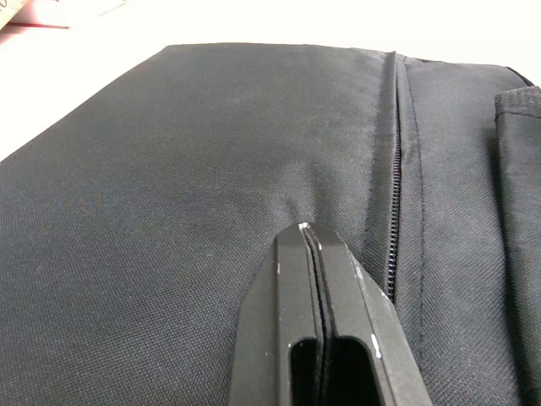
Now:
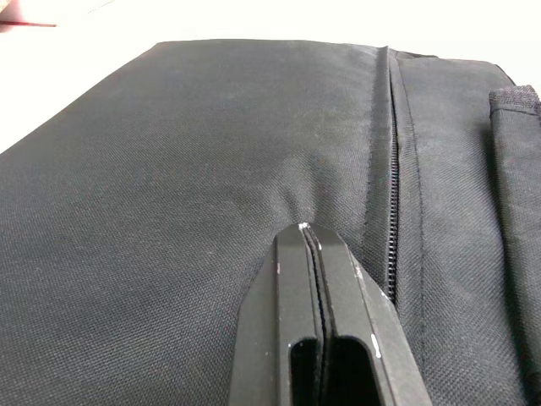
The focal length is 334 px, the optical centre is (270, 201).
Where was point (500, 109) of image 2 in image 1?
[505, 112]
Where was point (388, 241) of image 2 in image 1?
[388, 248]
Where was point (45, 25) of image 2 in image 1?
[58, 27]
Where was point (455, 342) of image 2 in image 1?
[453, 353]
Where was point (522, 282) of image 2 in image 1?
[523, 293]
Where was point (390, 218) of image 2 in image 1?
[390, 225]
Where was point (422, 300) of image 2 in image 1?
[421, 309]
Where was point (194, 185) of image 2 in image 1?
[195, 190]
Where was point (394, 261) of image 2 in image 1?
[394, 269]
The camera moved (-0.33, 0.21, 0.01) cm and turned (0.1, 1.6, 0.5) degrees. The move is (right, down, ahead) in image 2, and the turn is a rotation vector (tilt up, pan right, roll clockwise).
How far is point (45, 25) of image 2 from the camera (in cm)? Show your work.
In image 1: (58, 27)
Lens distortion: small
With the camera's turn undone = (58, 27) rotated by (-0.1, -1.6, -0.5) degrees = (43, 26)
Shift in x = 43 - 45 = -2 px, too small to triangulate
Depth ~ 46.1 cm
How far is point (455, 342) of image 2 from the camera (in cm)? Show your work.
In image 1: (453, 353)
Lens distortion: small
With the camera's turn undone = (453, 353) rotated by (-0.1, -1.6, -0.5) degrees = (442, 350)
Shift in x = 442 - 455 = -13 px
Pixels from centre = 442 - 270 = 172 px
Depth = (focal length * move right - pixels from centre * move ahead) / shift = (334 * (-0.33) - 172 * 0.01) / (-13) = (-110.22 - 1.72) / (-13) = -111.94 / (-13) = 8.6 cm
